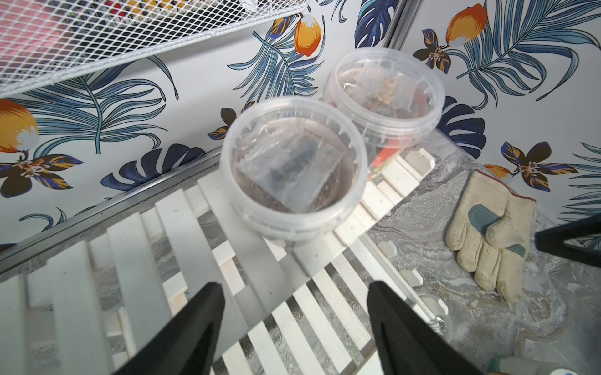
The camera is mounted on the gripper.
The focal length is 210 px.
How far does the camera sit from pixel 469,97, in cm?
56.0 centimetres
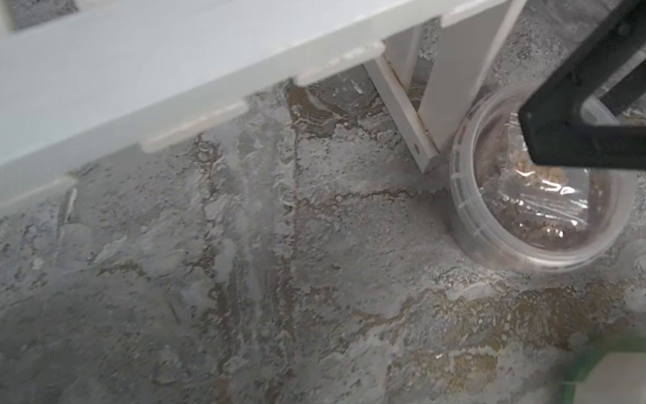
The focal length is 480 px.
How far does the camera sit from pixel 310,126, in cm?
23.9 centimetres
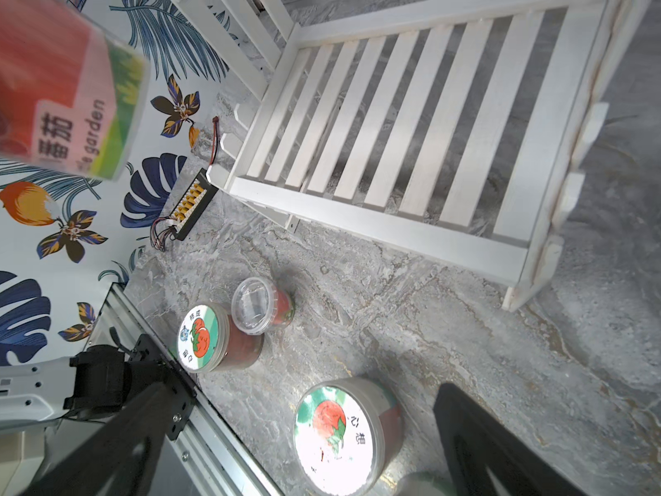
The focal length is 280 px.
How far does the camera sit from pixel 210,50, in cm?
65.5 centimetres
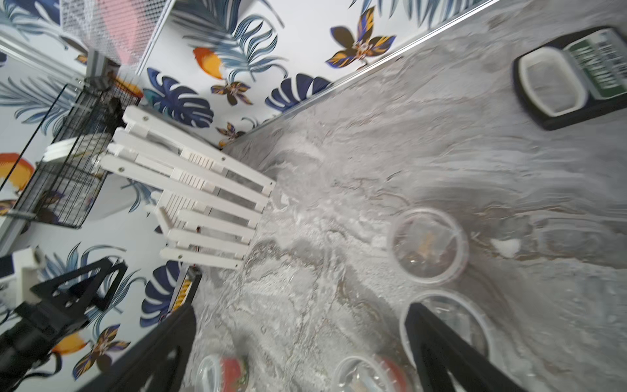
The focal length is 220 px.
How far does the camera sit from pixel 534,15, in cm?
27.4 centimetres
